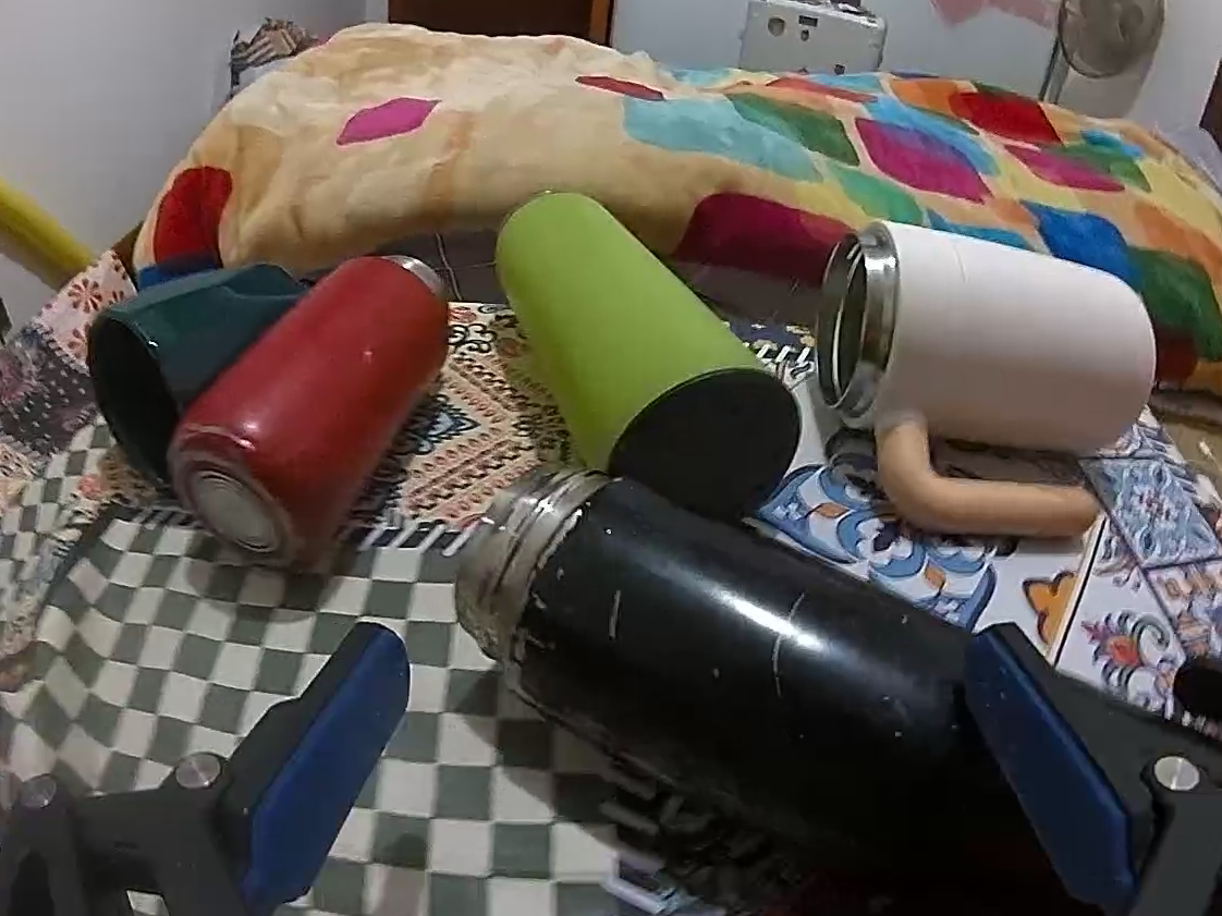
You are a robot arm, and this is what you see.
Is the width of the green tumbler above 0.1 metres? Answer yes or no.
no
How far away does the red bottle sit from the point where this was shot, in meters?
0.160 metres
Distance from camera: which is greater, the colourful blanket @ (x=387, y=132) or the green tumbler?
the colourful blanket
